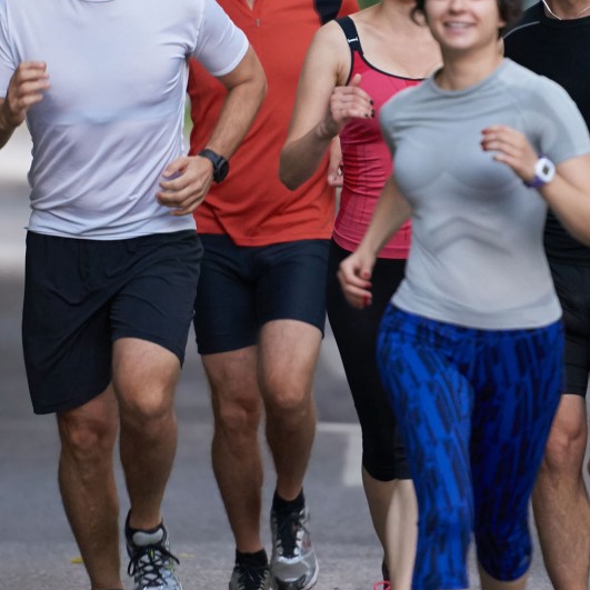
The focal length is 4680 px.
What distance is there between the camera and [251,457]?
13691 mm

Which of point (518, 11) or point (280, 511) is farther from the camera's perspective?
point (280, 511)

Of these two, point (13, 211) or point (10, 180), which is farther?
point (10, 180)

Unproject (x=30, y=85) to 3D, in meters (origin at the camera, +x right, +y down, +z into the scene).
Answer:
(-0.67, -0.53, 11.90)

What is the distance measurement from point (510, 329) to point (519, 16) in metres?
0.76

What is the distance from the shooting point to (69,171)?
12489 mm

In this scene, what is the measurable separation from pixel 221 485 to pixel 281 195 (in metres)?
0.90

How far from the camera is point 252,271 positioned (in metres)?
13.6

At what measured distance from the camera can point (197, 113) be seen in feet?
44.9

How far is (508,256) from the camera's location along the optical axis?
1015 cm

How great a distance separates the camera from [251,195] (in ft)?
44.4

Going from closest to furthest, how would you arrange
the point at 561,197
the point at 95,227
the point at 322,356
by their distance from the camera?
the point at 561,197, the point at 95,227, the point at 322,356

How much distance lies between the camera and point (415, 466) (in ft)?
33.4

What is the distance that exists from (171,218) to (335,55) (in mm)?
672

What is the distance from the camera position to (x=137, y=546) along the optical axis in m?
13.3

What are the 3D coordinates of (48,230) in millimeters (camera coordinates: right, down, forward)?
(-667, -174, 12639)

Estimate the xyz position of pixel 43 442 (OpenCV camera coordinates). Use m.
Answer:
(-1.13, 0.67, 21.08)

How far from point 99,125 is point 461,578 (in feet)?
9.11

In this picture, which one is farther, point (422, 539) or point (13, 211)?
point (13, 211)

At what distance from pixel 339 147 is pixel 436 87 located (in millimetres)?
3052

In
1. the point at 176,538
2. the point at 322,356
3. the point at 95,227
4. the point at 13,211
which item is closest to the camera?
the point at 95,227

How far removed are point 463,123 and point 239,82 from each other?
2941mm

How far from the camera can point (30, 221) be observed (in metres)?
12.7
